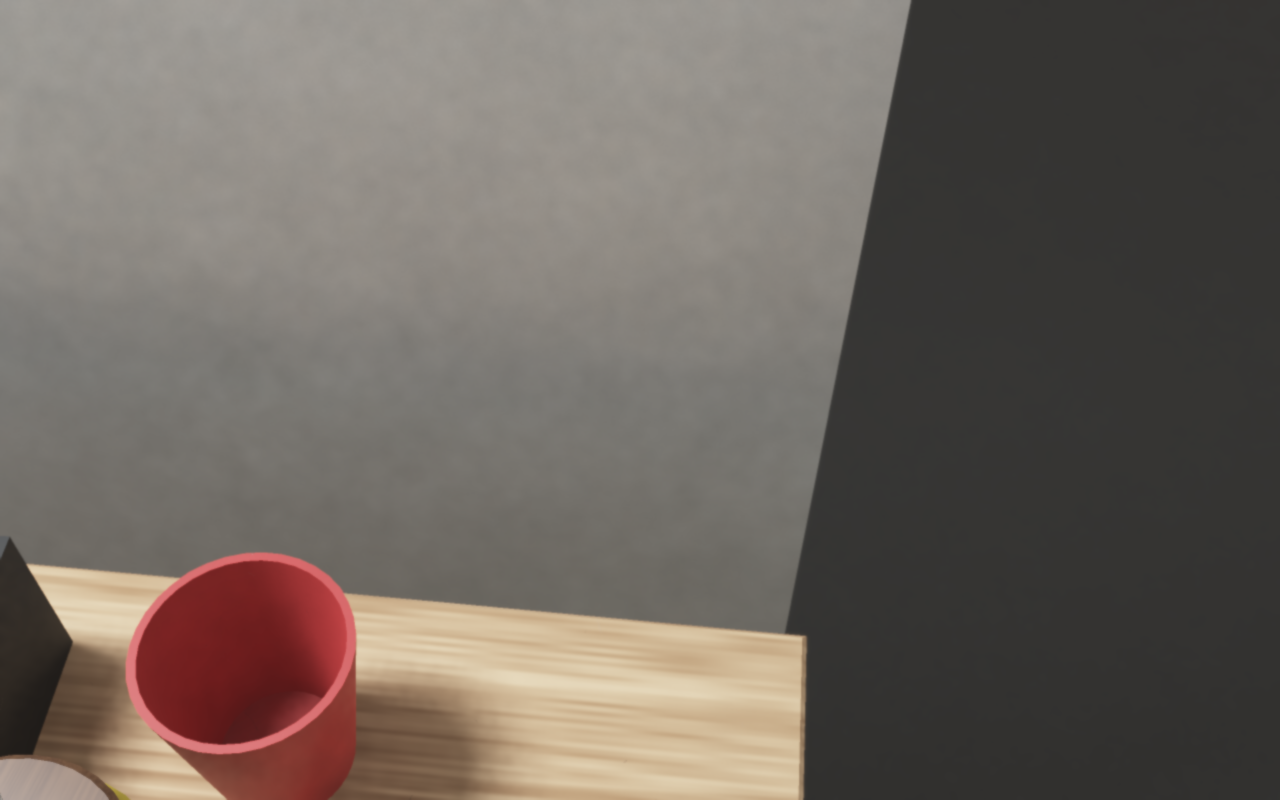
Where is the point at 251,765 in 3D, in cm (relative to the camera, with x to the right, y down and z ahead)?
(-12.6, 11.8, 44.6)

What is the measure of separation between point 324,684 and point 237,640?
38mm

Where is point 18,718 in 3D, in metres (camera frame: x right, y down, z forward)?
(-0.227, 0.116, 0.502)

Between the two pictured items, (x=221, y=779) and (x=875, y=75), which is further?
(x=875, y=75)

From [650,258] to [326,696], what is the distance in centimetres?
23.4

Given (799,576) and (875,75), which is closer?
(875,75)

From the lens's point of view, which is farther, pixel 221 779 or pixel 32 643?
pixel 32 643

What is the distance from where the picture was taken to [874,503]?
152.9cm

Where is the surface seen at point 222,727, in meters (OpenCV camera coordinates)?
(-0.156, 0.123, 0.515)

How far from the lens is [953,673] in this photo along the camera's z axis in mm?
1397

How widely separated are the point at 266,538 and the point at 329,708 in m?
0.358

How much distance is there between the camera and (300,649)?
0.511 meters

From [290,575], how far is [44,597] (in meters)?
0.109

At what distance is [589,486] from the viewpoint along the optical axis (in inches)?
28.22

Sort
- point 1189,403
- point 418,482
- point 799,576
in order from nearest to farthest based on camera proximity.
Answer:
1. point 418,482
2. point 799,576
3. point 1189,403

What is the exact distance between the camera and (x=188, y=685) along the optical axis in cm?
49.0

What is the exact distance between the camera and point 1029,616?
144.1 centimetres

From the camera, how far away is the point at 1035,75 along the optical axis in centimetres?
201.9

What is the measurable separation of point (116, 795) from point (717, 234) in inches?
12.38

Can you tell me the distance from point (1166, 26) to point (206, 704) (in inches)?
78.23

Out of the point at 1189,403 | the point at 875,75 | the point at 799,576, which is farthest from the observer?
the point at 1189,403

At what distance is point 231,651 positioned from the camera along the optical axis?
0.504 metres

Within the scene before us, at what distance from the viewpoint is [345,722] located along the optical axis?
474 mm
